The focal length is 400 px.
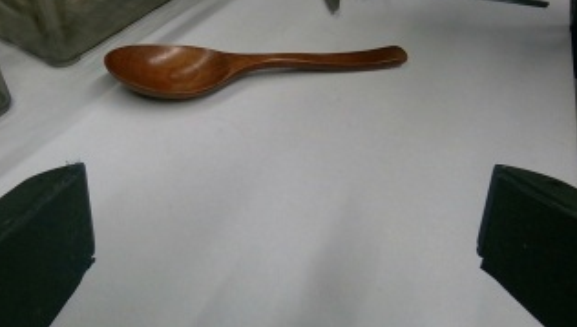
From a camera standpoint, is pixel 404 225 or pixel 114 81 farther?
pixel 114 81

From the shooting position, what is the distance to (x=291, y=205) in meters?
0.178

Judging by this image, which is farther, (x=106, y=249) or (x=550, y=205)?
(x=106, y=249)

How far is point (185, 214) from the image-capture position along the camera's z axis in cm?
16.4

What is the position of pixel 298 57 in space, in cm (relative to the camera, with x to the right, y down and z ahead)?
(0.5, -6.3, 23.5)

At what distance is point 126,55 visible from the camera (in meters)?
0.196

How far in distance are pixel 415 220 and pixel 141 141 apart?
0.133 m

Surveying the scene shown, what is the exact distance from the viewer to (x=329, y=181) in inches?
7.52

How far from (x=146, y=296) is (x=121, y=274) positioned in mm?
13

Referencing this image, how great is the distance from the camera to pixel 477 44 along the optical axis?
30.0 cm

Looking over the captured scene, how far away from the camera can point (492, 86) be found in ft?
0.879

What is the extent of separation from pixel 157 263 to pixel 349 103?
0.140 m

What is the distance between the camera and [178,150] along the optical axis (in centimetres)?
18.5

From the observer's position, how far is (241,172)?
7.27 inches

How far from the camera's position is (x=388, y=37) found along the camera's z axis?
28.6cm

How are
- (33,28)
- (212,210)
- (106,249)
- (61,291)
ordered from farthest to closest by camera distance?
(33,28) > (212,210) > (106,249) > (61,291)

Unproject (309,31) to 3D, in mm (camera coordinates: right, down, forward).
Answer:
(14, -91, 274)

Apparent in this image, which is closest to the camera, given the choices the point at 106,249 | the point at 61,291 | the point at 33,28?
the point at 61,291

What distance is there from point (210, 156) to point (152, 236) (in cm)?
4.9

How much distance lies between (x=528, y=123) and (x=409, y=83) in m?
0.072

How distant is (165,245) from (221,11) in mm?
182

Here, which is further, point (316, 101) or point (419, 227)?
point (316, 101)

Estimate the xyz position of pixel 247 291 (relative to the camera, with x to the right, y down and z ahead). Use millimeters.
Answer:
(-16, 48, 149)
